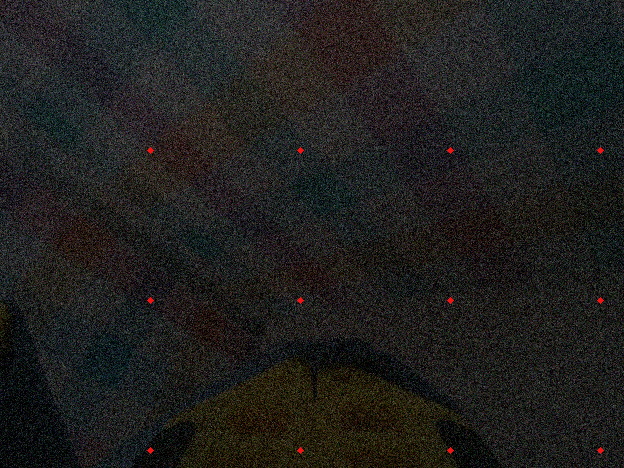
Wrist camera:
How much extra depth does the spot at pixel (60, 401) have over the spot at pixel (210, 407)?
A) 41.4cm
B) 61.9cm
B) 61.9cm
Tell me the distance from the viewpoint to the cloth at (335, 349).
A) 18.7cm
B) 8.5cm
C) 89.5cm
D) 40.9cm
B) 8.5cm
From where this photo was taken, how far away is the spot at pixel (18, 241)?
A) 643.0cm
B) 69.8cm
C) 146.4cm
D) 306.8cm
B) 69.8cm
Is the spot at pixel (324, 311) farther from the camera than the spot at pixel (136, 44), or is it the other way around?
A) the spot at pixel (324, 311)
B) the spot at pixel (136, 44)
A) the spot at pixel (324, 311)
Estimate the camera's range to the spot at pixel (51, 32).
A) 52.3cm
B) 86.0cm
A) 52.3cm
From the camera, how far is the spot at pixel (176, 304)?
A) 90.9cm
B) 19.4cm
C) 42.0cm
A) 90.9cm
